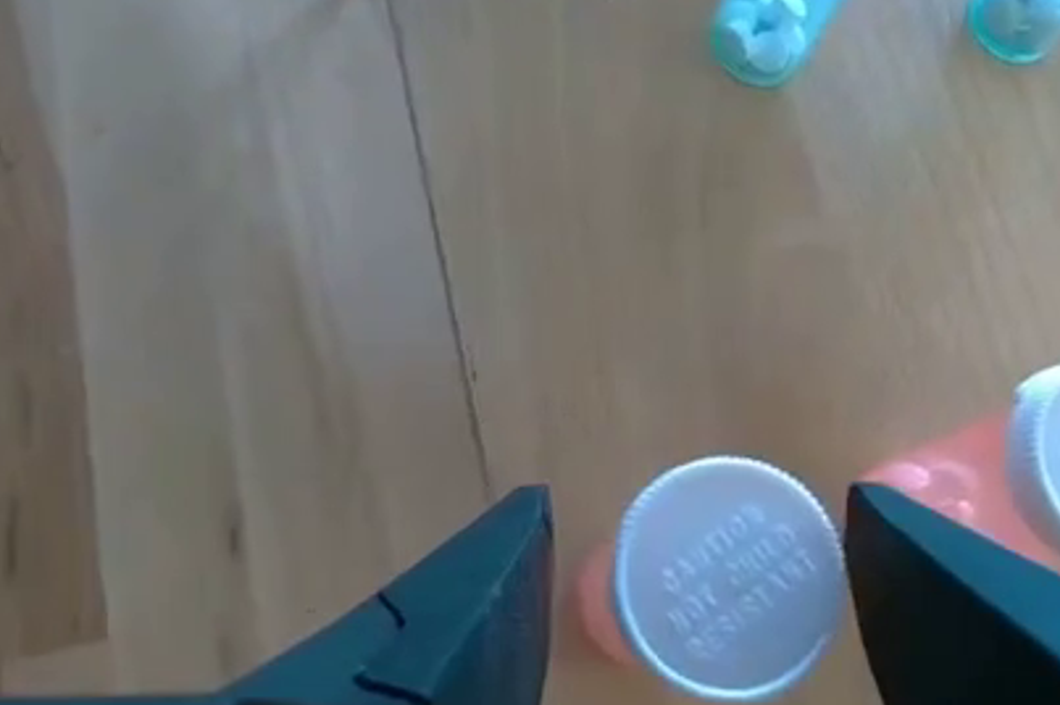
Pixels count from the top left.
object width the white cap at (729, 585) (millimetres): 26
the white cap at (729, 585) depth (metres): 0.09
